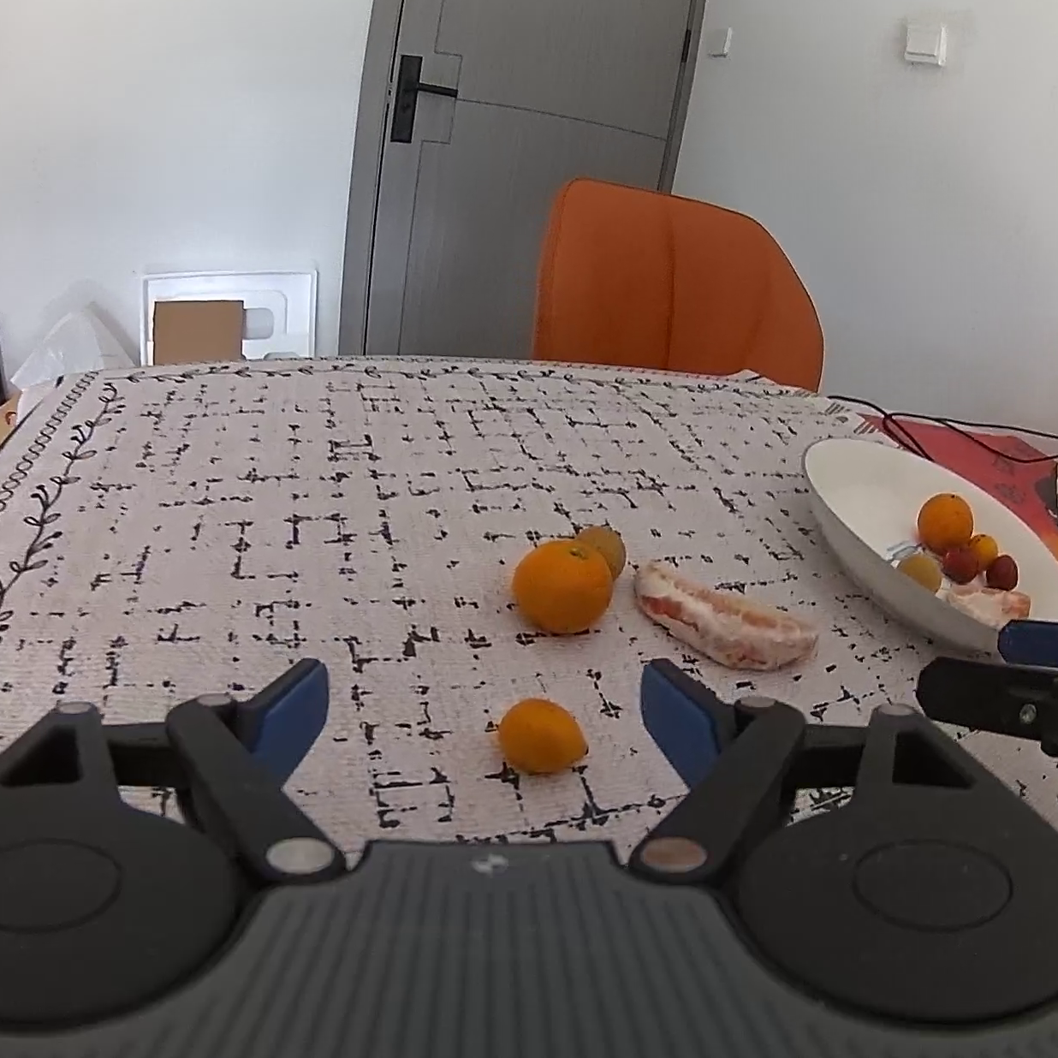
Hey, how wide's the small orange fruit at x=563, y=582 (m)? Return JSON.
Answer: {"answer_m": 0.038}
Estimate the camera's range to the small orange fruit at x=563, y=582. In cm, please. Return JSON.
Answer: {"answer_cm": 23.9}
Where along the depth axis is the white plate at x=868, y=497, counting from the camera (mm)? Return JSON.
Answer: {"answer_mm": 372}
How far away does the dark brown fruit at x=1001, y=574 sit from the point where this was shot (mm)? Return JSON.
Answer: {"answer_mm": 305}
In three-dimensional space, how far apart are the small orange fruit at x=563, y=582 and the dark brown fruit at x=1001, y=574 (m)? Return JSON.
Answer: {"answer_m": 0.302}
